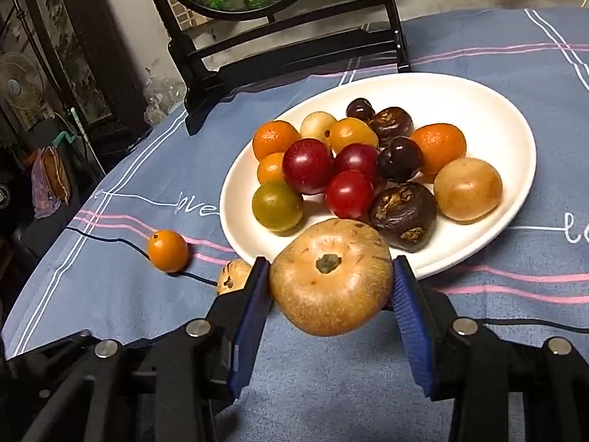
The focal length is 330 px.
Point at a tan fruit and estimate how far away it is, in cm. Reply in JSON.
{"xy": [330, 276], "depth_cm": 11.4}
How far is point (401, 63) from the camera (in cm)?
38.8
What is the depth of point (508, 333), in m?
0.142
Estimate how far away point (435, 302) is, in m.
0.090
